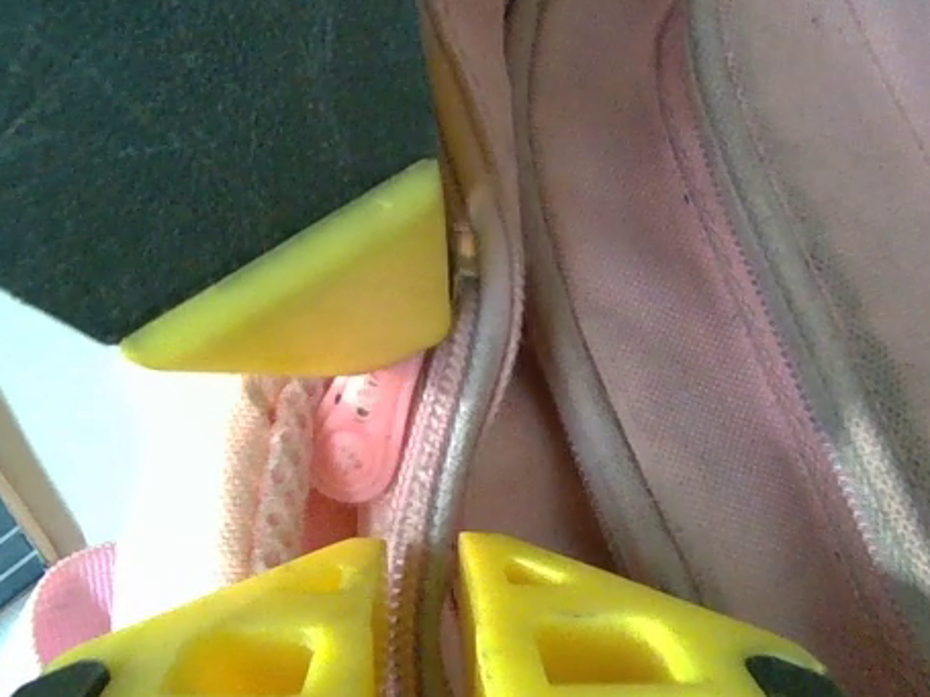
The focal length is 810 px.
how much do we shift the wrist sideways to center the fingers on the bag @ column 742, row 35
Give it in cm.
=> right 4.7 cm
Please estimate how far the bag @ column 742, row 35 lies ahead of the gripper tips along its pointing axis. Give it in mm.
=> around 53 mm
